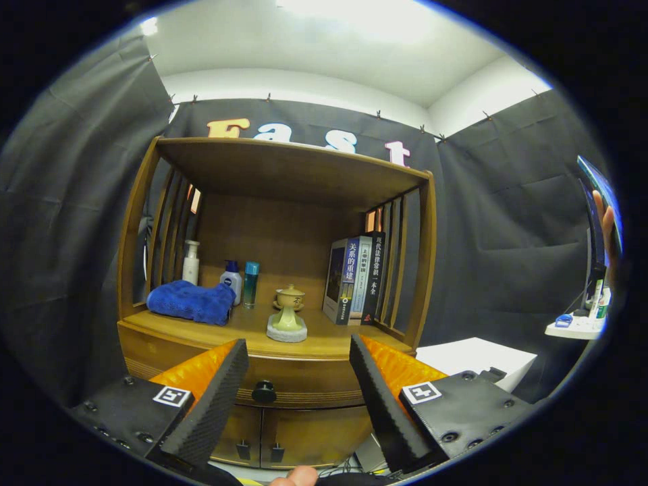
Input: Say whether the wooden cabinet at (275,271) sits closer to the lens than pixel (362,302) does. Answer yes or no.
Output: No
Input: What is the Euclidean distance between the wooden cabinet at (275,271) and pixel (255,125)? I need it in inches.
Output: Roughly 38.7 inches
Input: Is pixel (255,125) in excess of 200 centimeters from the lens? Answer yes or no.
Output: No
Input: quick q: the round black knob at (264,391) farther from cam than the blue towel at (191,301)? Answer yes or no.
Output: No
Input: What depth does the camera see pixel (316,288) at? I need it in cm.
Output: Roughly 67.7 centimeters
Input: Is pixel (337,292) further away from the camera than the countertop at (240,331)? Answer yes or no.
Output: Yes
